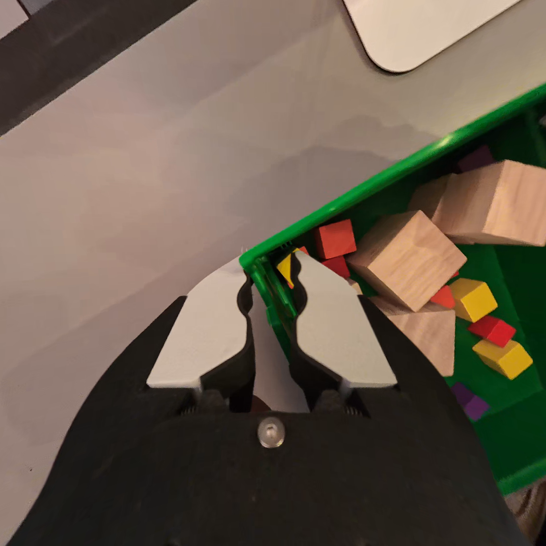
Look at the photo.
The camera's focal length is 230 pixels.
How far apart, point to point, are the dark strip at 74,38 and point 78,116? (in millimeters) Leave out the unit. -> 52
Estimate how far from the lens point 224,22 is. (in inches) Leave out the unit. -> 6.7
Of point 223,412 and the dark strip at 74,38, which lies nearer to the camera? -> point 223,412
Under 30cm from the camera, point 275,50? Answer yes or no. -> yes
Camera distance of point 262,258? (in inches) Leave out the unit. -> 5.8
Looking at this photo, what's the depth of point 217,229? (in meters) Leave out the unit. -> 0.196
